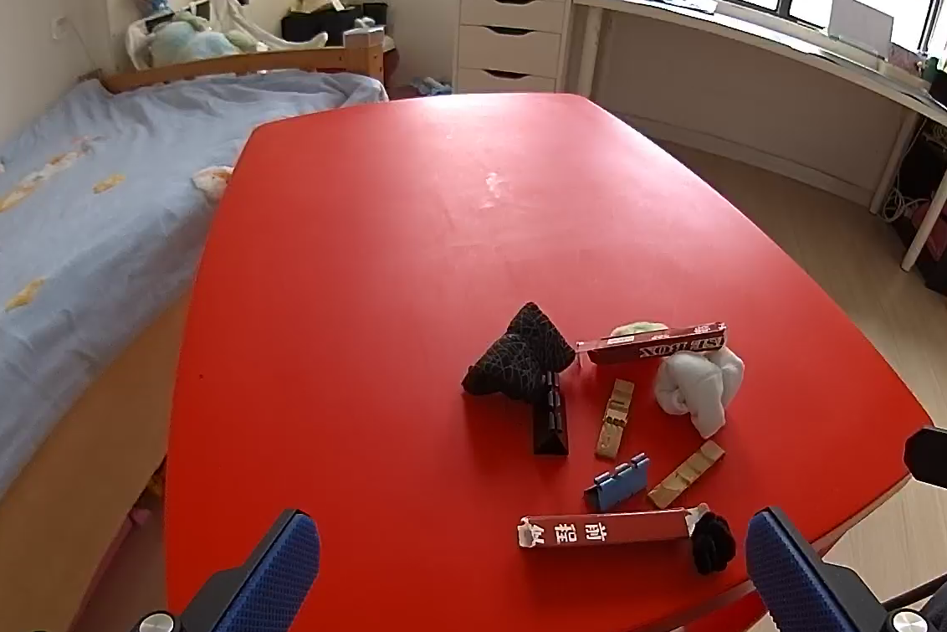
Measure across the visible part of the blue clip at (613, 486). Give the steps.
True span ≈ 3.6 cm
Opposite edges: (587, 502), (647, 466)
Apparent span = √((647 − 587)² + (502 − 466)²) = 70 px
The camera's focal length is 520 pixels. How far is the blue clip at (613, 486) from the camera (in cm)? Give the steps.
Distance from the camera = focal length × true span ÷ apparent span = 520 × 3.6 ÷ 70 = 26.7 cm
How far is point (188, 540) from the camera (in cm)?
21.1
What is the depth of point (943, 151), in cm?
134.0
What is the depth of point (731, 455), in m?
0.282
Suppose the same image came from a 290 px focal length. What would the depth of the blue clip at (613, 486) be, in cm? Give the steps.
Distance from the camera = focal length × true span ÷ apparent span = 290 × 3.6 ÷ 70 = 14.9 cm
